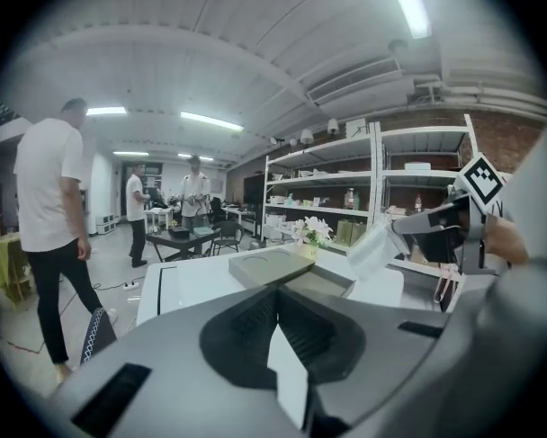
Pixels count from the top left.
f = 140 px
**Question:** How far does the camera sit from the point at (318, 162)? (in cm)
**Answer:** 234.6 cm

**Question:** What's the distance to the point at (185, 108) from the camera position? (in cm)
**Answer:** 201.4 cm

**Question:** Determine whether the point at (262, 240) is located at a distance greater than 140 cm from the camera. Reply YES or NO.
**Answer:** YES

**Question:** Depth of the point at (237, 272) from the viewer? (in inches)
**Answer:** 15.2 in

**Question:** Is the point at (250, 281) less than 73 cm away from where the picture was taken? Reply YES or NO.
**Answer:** YES

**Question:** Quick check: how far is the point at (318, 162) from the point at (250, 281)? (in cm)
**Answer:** 250.9 cm

